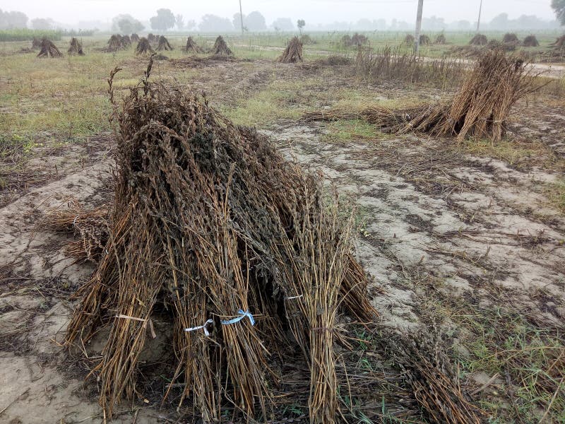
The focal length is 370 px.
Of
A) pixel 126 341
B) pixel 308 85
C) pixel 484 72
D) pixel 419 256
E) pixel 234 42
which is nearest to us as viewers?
pixel 126 341

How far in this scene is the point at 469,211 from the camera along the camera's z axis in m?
4.25

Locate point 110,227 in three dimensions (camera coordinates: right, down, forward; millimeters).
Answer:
(-1326, 117, 2859)

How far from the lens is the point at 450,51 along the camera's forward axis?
2259 centimetres

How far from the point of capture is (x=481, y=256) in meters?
3.41

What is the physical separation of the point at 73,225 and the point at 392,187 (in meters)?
3.78

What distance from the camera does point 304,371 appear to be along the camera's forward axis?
2180 millimetres

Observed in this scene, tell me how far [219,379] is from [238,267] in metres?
0.60

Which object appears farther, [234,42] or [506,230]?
[234,42]

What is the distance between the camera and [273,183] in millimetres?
2523

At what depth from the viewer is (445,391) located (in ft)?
6.53

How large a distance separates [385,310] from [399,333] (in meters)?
0.27

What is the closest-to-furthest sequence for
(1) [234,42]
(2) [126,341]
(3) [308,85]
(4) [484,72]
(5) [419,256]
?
(2) [126,341] < (5) [419,256] < (4) [484,72] < (3) [308,85] < (1) [234,42]

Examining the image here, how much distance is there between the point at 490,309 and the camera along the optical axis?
9.09 ft

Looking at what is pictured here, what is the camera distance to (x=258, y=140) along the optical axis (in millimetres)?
2873

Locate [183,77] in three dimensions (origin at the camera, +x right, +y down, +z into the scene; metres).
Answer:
(-3.49, -4.73, 13.05)

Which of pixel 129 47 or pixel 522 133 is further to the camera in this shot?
pixel 129 47

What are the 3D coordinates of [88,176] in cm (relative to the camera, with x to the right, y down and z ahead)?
(-260, -48, 498)

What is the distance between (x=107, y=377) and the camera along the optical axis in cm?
197

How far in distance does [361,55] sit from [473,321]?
13129 millimetres

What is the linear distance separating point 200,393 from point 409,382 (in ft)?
3.76

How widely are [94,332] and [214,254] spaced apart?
3.41ft

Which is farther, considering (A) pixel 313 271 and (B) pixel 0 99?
(B) pixel 0 99
